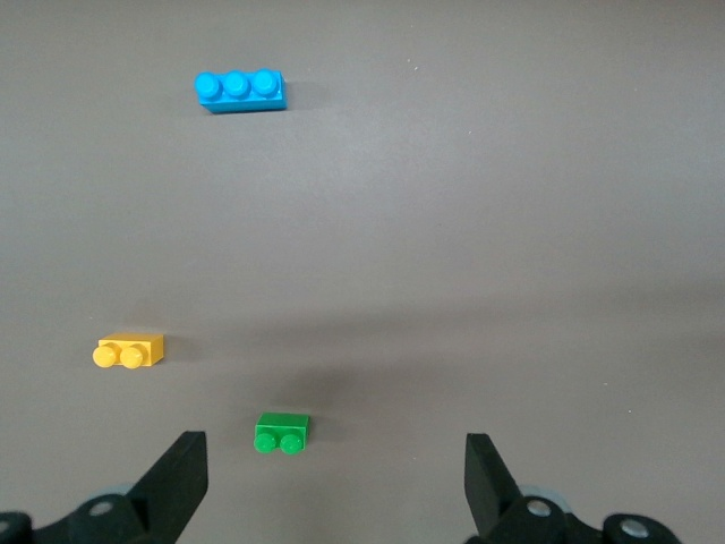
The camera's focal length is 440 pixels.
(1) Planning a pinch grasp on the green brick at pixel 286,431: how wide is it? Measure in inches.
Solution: 2.5
